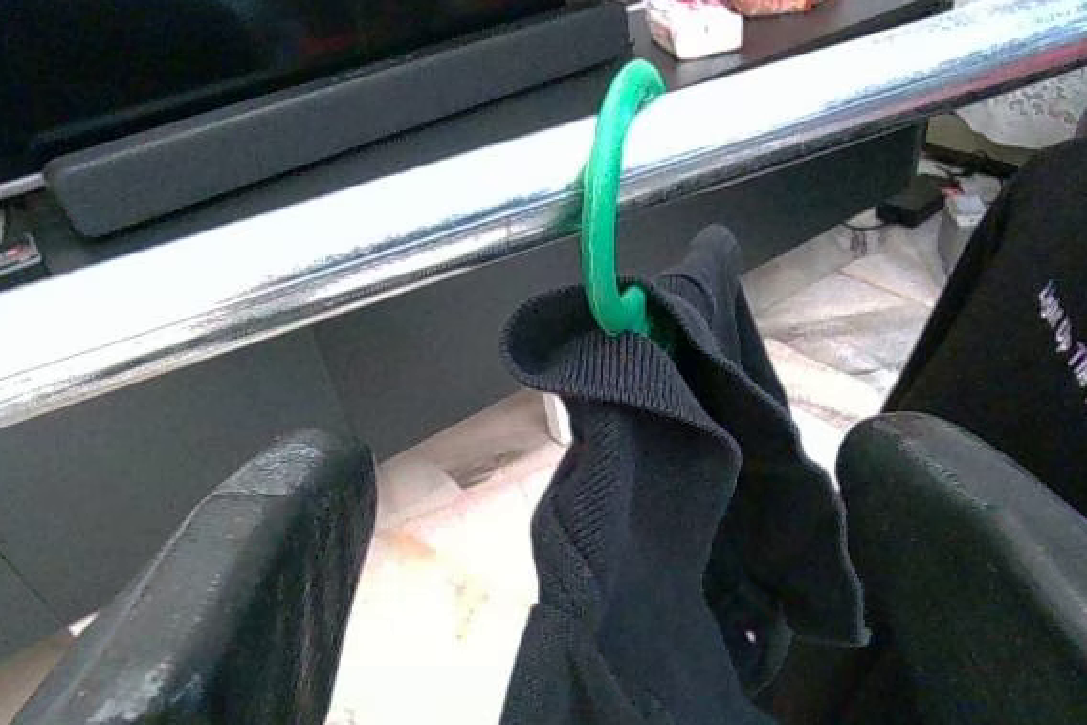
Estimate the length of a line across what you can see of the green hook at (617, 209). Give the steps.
Real size ~ 4.8 cm
Opposite edges: (609, 335), (628, 62)
Size in pixels = sqrt((628 - 609)**2 + (335 - 62)**2) = 274 px
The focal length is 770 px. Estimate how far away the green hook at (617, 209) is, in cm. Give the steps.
Depth = focal length * real size / size in pixels = 770 * 4.8 / 274 = 13.5 cm
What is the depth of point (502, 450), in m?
1.20
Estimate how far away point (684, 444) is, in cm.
14.2
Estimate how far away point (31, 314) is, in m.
0.12
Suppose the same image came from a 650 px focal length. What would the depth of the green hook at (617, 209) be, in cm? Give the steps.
Depth = focal length * real size / size in pixels = 650 * 4.8 / 274 = 11.4 cm
